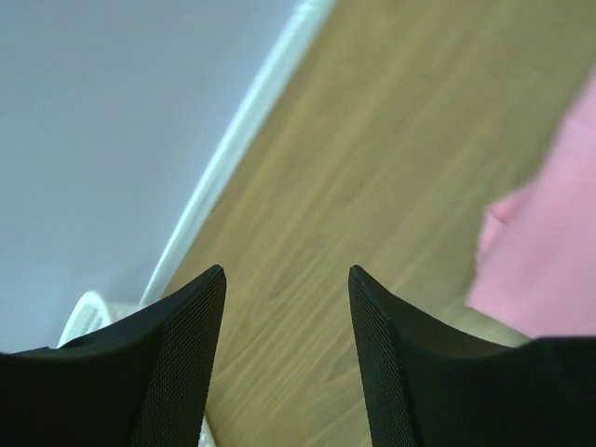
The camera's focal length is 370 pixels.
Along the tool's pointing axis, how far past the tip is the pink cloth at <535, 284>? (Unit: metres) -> Around 0.023 metres forward.
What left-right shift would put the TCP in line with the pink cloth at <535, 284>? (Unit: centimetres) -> My estimate is 13.9 centimetres to the right.
